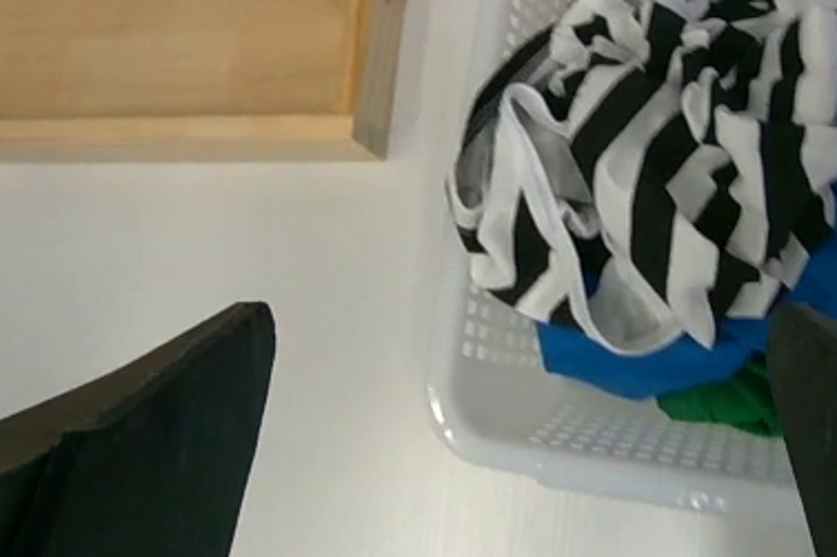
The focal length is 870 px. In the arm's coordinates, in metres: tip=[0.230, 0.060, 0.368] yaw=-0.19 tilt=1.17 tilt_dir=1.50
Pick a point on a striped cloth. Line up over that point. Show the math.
Striped cloth: at (656, 152)
Spot straight below the gripper: (687, 409)
Offset right in the picture ≈ 0.001 m
Offset up in the picture ≈ 0.104 m
Picture right, in the arm's axes = (cos(yaw), sin(yaw)) = (cos(-0.19), sin(-0.19)) = (0.982, -0.189)
Picture up, in the arm's axes = (-sin(yaw), cos(yaw)) = (0.189, 0.982)
Move = offset right × picture right + offset up × picture up = 0.001 × (0.982, -0.189) + 0.104 × (0.189, 0.982) = (0.021, 0.102) m
Goal = tip + move = (0.230, 0.060) + (0.021, 0.102) = (0.251, 0.162) m
Distance to move = √(0.021² + 0.102²) = 0.104 m
Lined up already (within 0.02 m)? 0.104 ≥ 0.02, so no
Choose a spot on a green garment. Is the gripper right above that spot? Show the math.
Green garment: at (738, 400)
Spot straight below the gripper: (687, 409)
Offset right in the picture ≈ 0.026 m
Offset up in the picture ≈ 0.004 m
Picture right, in the arm's axes = (cos(yaw), sin(yaw)) = (cos(-0.19), sin(-0.19)) = (0.982, -0.189)
Picture up, in the arm's axes = (-sin(yaw), cos(yaw)) = (0.189, 0.982)
Move = offset right × picture right + offset up × picture up = 0.026 × (0.982, -0.189) + 0.004 × (0.189, 0.982) = (0.026, -0.001) m
Goal = tip + move = (0.230, 0.060) + (0.026, -0.001) = (0.256, 0.059) m
Distance to move = √(0.026² + (-0.001)²) = 0.026 m
Lined up (within 0.02 m)? 0.026 ≥ 0.02, so no
